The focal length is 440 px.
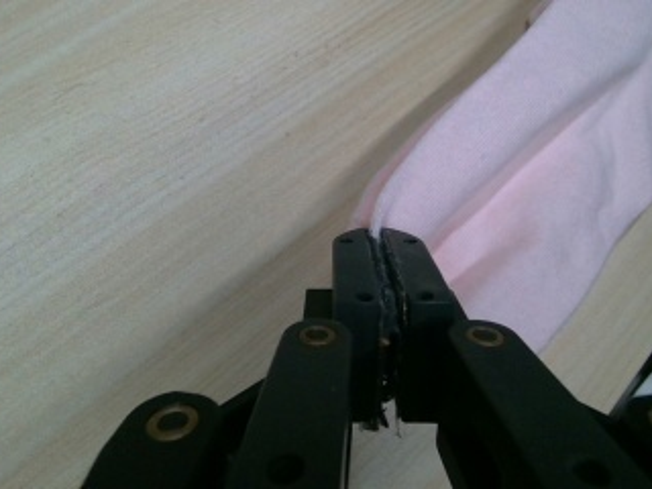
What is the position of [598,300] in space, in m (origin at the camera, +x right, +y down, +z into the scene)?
(0.093, 0.019, 0.148)

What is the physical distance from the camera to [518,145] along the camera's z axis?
126 millimetres

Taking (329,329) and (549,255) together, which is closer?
(329,329)

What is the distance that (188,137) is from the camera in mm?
129

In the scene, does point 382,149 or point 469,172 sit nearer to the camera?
point 469,172

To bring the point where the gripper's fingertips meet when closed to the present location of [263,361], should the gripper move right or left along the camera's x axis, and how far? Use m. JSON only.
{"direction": "left", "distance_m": 0.029}

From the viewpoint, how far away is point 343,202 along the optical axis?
13.5 centimetres

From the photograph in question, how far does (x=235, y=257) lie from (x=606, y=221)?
0.117 meters

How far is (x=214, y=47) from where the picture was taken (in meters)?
0.138

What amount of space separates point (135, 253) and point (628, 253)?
164mm

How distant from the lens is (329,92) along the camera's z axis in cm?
14.3

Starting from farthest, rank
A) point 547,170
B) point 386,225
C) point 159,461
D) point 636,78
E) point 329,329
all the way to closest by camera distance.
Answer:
point 636,78 > point 547,170 > point 386,225 > point 329,329 > point 159,461

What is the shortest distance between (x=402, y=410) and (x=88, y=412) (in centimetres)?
7.8

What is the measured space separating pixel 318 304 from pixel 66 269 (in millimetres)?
71

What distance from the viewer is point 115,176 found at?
0.401 ft

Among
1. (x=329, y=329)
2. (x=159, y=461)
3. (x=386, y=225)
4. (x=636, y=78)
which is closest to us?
(x=159, y=461)

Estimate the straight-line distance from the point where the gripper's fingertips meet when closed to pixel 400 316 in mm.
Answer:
35

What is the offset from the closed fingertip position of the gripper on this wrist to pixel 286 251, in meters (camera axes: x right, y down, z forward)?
(-0.024, -0.005, 0.015)

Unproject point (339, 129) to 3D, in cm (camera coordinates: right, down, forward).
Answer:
(0.4, -3.7, 14.1)

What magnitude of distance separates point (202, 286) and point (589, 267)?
0.115 metres

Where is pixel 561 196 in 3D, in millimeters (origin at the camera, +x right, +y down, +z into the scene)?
(70, -14, 130)

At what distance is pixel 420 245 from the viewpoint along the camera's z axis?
0.095m

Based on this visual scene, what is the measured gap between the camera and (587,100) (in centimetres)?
14.3

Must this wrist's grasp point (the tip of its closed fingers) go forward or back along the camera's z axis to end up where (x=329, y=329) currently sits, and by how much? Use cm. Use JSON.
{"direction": "back", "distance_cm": 4.1}

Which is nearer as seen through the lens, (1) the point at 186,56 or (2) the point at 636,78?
(1) the point at 186,56

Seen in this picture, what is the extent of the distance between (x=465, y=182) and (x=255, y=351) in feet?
0.237

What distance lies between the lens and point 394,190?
0.367 ft
